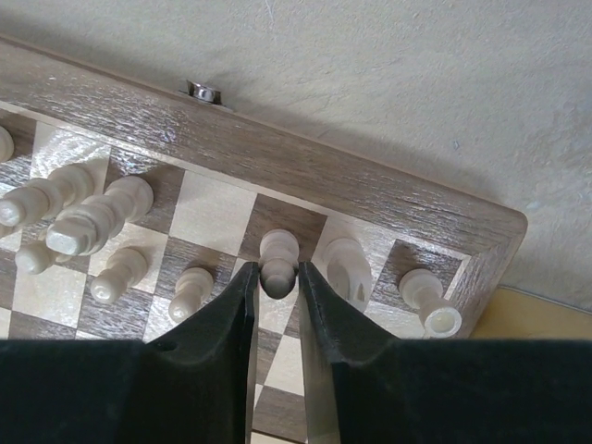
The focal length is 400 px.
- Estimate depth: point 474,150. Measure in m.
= 0.185
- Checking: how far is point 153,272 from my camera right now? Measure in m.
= 0.174
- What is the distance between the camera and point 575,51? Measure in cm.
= 17.3
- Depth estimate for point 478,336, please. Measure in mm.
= 184
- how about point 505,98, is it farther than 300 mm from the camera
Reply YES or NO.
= NO
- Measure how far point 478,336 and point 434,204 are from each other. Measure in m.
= 0.067
